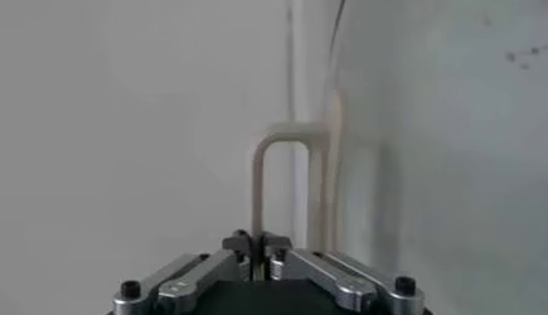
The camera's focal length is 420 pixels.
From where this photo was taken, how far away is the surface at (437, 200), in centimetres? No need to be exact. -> 19 centimetres
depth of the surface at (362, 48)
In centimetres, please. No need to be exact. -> 26 centimetres
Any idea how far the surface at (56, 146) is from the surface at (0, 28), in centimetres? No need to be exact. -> 18 centimetres
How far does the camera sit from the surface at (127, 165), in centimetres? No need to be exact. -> 60 centimetres
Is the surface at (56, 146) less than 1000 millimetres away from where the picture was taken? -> Yes
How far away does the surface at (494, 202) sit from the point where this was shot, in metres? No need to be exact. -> 0.15 metres
